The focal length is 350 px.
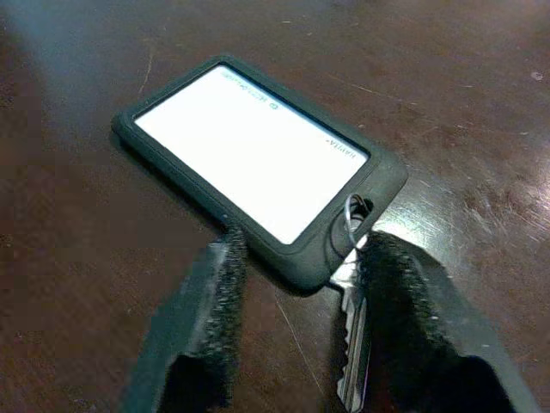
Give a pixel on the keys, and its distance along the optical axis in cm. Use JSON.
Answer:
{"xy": [351, 343], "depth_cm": 9.9}

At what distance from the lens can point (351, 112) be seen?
15.9cm

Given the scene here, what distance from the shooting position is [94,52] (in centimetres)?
17.5

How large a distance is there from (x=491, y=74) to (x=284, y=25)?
0.11 m

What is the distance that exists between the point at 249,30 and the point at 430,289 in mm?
168

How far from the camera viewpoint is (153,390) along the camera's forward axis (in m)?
0.06

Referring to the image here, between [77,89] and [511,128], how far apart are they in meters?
0.20

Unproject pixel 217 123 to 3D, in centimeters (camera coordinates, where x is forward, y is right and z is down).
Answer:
(14.1, -2.3, -3.3)

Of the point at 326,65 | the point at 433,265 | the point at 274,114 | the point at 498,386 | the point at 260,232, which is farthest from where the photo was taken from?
the point at 326,65

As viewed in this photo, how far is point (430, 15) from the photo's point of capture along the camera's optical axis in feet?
0.69

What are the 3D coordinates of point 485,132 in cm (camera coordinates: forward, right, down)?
(15.8, 9.5, -3.3)

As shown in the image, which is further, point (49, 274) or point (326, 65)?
point (326, 65)

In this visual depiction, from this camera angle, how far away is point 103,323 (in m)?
0.11

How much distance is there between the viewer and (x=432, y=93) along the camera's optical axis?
0.565 ft

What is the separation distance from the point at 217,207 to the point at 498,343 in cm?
8.6

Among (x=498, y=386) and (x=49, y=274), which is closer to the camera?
(x=498, y=386)

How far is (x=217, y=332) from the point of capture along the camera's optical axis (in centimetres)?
7.1

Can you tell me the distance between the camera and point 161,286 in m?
0.12
